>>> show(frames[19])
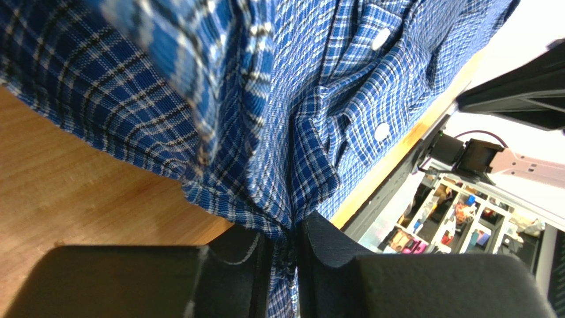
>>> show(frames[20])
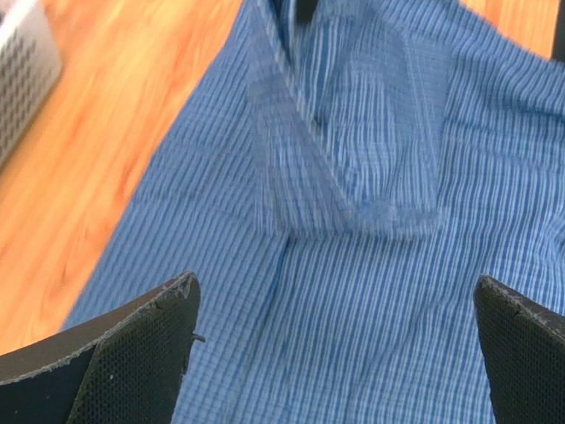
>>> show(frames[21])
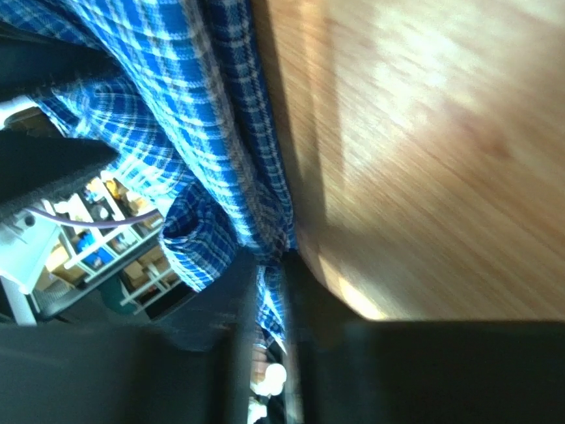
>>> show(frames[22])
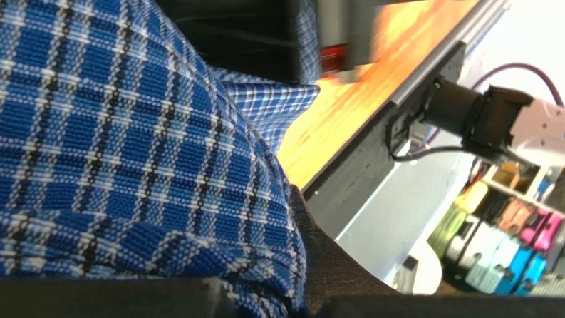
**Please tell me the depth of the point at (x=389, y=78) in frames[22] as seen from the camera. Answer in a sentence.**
The estimated depth of the point at (x=389, y=78) in frames[22] from the camera is 50.7 centimetres.

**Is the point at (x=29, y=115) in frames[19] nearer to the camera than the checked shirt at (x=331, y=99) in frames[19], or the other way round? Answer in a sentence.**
Between the checked shirt at (x=331, y=99) in frames[19] and the point at (x=29, y=115) in frames[19], the one that comes first in depth is the point at (x=29, y=115) in frames[19].

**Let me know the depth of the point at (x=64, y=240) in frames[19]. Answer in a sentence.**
The camera sees the point at (x=64, y=240) in frames[19] at a depth of 8.6 centimetres.

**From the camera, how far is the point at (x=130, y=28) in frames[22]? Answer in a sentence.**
The camera sees the point at (x=130, y=28) in frames[22] at a depth of 9.6 centimetres.

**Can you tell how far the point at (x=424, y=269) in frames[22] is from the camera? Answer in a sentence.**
The point at (x=424, y=269) in frames[22] has a depth from the camera of 106.3 centimetres.

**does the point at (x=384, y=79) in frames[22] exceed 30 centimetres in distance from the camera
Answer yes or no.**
Yes

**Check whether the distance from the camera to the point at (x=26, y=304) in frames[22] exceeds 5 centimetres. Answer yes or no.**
No

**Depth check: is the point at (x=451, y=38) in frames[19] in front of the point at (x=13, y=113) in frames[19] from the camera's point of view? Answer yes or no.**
No

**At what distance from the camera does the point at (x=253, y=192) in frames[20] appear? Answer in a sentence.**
The camera's distance to the point at (x=253, y=192) in frames[20] comes out to 43.9 centimetres.

